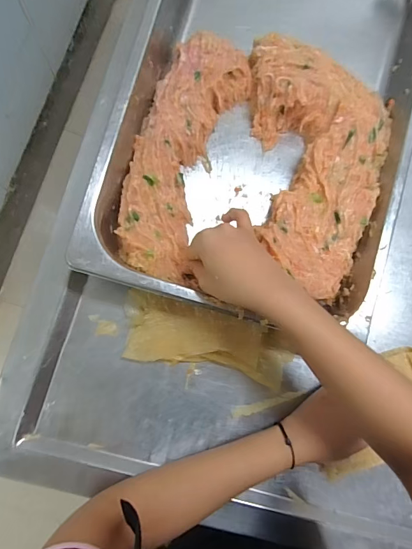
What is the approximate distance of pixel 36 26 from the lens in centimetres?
110.2

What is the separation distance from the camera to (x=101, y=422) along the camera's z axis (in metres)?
0.399

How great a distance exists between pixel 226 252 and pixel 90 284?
0.607ft

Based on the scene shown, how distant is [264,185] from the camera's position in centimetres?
46.4

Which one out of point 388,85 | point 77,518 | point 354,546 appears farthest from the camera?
point 388,85

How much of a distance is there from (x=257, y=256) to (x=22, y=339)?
0.895 ft

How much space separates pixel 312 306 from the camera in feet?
0.991

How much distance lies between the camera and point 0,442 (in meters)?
0.379

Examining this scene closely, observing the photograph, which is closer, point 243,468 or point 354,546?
point 243,468

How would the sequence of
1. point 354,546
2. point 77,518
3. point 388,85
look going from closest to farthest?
1. point 77,518
2. point 354,546
3. point 388,85

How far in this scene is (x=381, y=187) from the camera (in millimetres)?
428

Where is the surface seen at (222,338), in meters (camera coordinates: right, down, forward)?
(0.020, 0.076, 0.402)

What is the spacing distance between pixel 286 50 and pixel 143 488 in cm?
50.5

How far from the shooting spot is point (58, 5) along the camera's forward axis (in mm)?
1181

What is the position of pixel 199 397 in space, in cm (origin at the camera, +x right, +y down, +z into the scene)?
(-0.7, 15.0, 41.7)

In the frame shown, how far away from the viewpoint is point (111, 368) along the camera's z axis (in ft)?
1.331

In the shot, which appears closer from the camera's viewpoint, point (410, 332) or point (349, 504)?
point (349, 504)

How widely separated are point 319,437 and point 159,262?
0.254m

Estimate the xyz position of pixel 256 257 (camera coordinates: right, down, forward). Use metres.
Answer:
(0.044, -0.011, 0.314)

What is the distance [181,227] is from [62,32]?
1.118 meters

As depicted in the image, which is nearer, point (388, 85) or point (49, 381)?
point (49, 381)

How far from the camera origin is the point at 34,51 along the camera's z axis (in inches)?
44.28

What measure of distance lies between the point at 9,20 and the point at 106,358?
0.977 m
